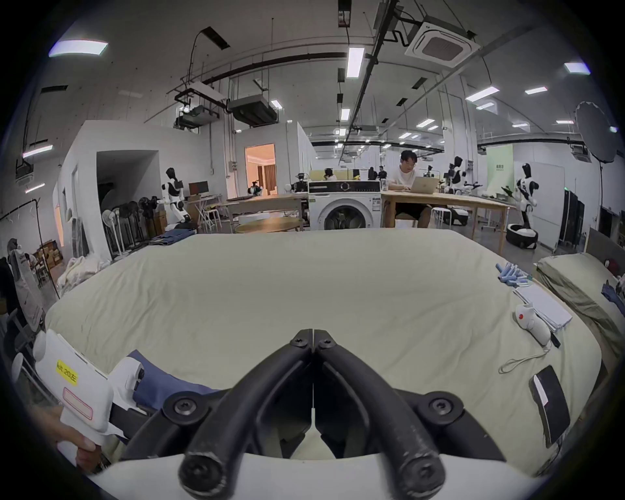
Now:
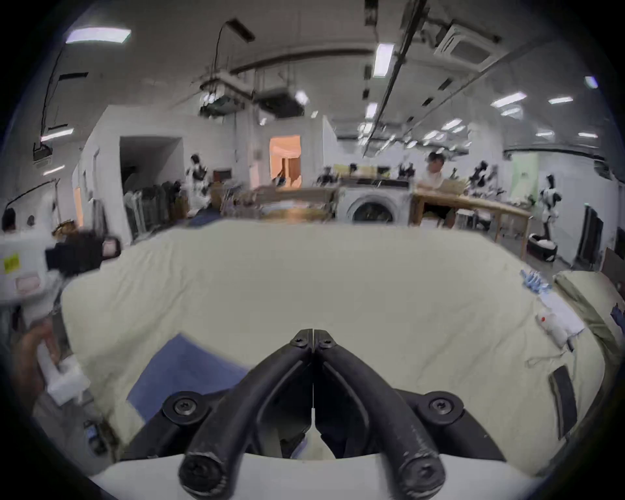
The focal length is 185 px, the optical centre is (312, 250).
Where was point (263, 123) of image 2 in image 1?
[238, 132]
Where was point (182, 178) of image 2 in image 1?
[159, 192]
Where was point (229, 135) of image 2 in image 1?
[204, 146]
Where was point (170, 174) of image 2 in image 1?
[146, 190]
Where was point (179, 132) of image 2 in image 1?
[155, 146]
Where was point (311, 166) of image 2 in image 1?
[287, 174]
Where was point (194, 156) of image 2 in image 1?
[170, 170]
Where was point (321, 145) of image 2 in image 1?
[296, 151]
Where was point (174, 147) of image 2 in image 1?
[150, 161]
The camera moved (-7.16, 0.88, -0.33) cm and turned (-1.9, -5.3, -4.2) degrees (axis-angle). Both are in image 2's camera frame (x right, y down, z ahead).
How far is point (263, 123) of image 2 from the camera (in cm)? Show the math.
Same point in image 1: (238, 132)
Lens distortion: too large to triangulate
Estimated depth ≈ 550.0 cm
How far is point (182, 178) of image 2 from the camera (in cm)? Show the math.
Same point in image 1: (159, 192)
Lens distortion: too large to triangulate
Estimated depth ≈ 393.2 cm
